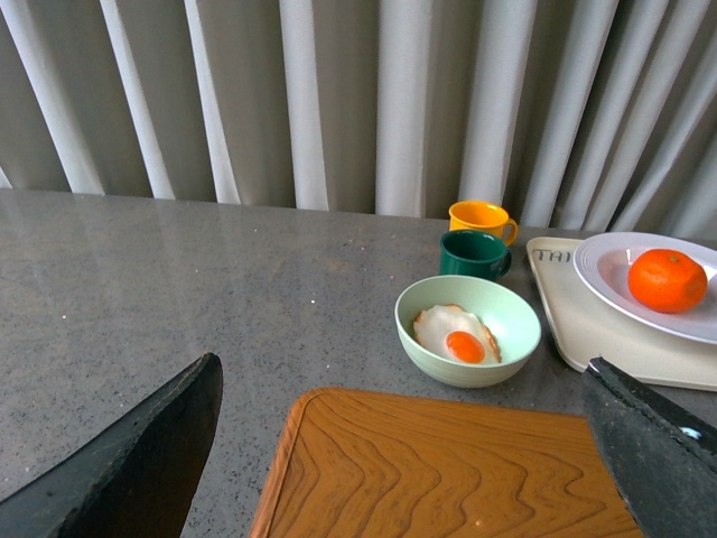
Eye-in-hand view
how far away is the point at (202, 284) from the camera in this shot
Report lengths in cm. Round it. 54 centimetres.
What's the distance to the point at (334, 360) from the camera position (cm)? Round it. 43 centimetres.
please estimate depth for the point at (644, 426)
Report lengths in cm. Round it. 8 centimetres.
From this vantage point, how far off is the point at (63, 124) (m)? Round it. 0.68 metres.
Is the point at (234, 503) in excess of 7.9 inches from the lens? Yes.
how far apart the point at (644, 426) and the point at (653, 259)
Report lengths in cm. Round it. 49 centimetres.
